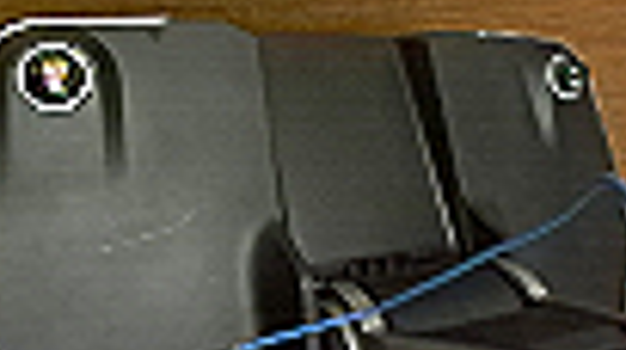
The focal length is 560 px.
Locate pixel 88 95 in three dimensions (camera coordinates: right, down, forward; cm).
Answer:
(-17.8, -6.4, 43.9)

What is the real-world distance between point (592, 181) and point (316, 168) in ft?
1.073

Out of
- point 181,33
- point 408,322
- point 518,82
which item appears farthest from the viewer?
point 518,82

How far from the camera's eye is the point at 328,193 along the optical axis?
53.3 cm

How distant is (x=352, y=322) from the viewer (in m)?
0.395

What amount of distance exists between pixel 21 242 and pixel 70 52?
0.148 metres

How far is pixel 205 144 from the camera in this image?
0.468 meters

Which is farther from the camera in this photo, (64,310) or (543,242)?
(543,242)

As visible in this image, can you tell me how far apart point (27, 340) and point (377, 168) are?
33.4 centimetres

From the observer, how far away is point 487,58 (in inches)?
23.99

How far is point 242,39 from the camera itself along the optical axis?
1.641ft

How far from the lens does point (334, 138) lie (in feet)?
1.817

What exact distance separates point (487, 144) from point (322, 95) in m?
0.181

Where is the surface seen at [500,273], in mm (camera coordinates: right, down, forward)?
(153, 80, 464)

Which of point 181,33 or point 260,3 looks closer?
point 181,33

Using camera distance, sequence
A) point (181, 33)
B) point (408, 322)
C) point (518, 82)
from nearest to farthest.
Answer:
point (408, 322), point (181, 33), point (518, 82)

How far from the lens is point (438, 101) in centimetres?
57.5

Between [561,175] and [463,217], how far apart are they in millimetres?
145

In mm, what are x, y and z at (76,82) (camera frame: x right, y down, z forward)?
(-184, -72, 430)

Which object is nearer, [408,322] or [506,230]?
[408,322]

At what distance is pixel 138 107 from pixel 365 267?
0.247m

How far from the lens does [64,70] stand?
427mm

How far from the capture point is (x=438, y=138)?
57.6 centimetres
